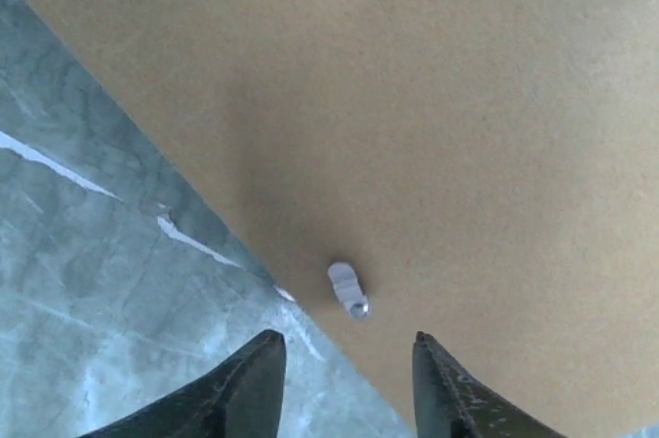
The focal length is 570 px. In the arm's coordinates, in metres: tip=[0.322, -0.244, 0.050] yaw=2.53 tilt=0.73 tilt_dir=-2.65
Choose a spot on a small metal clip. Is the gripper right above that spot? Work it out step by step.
Small metal clip: at (341, 273)
Spot straight below the gripper: (313, 310)
Gap right in the image ≈ 0.006 m
Gap up in the image ≈ 0.014 m
Image right, in the arm's axes = (cos(yaw), sin(yaw)) = (cos(2.53), sin(2.53)) = (-0.819, 0.574)
Image up, in the arm's axes = (-sin(yaw), cos(yaw)) = (-0.574, -0.819)
Move = gap right × image right + gap up × image up = 0.006 × (-0.819, 0.574) + 0.014 × (-0.574, -0.819) = (-0.013, -0.008) m
Goal = tip + move = (0.322, -0.244) + (-0.013, -0.008) = (0.309, -0.252) m
Distance to move = √((-0.013)² + (-0.008)²) = 0.015 m
Lined up (within 0.02 m)? 0.015 < 0.02, so yes
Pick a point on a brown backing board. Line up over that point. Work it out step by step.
Brown backing board: at (595, 149)
Spot straight below the gripper: (313, 310)
Gap right in the image ≈ 0.065 m
Gap up in the image ≈ 0.050 m
Image right, in the arm's axes = (cos(yaw), sin(yaw)) = (cos(2.53), sin(2.53)) = (-0.819, 0.574)
Image up, in the arm's axes = (-sin(yaw), cos(yaw)) = (-0.574, -0.819)
Move = gap right × image right + gap up × image up = 0.065 × (-0.819, 0.574) + 0.050 × (-0.574, -0.819) = (-0.082, -0.004) m
Goal = tip + move = (0.322, -0.244) + (-0.082, -0.004) = (0.240, -0.248) m
Distance to move = √((-0.082)² + (-0.004)²) = 0.082 m
Lined up already (within 0.02 m)? 0.082 ≥ 0.02, so no
